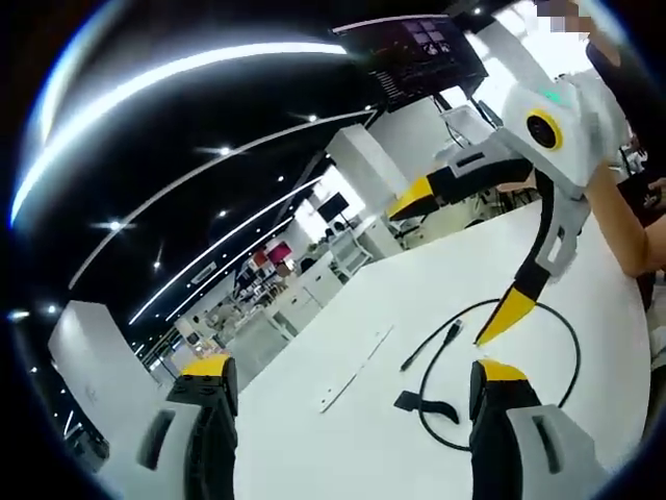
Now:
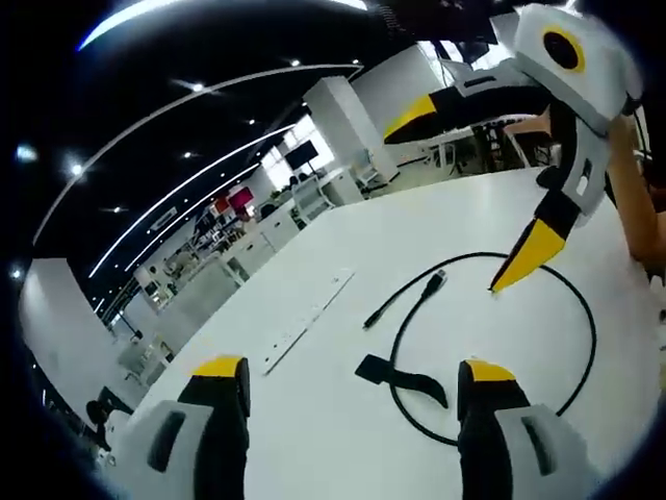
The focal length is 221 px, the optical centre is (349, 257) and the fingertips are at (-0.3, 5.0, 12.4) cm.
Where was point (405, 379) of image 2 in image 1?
[430, 406]
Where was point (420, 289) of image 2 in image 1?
[443, 336]
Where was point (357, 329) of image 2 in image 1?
[395, 372]
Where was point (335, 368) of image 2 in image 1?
[378, 403]
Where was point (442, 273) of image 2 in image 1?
[459, 322]
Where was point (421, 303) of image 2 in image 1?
[443, 348]
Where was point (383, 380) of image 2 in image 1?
[414, 408]
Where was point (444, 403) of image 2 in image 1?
[456, 420]
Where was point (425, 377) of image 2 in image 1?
[444, 404]
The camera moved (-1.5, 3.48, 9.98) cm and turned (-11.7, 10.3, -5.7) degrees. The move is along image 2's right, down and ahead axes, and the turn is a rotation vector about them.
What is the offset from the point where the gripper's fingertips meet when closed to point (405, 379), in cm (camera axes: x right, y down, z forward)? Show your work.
Same point in image 1: (430, 406)
Lens distortion: too large to triangulate
Depth ≈ 22.2 cm
Right of the camera ≈ 6.5 cm
Down from the camera ≈ 14.2 cm
Offset = (right, down, depth) - fingertips = (6.5, 14.2, 22.2) - (-0.3, 5.0, 12.4) = (6.8, 9.2, 9.8) cm
Is that point where the fingertips would close? no
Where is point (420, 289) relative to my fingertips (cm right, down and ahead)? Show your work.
Same point in image 1: (443, 336)
Lens distortion: too large to triangulate
Depth ≈ 33.7 cm
Right of the camera ≈ 11.4 cm
Down from the camera ≈ 5.1 cm
Offset = (right, down, depth) - fingertips = (11.4, 5.1, 33.7) - (-0.3, 5.0, 12.4) = (11.7, 0.1, 21.3) cm
Is that point where the fingertips would close? no
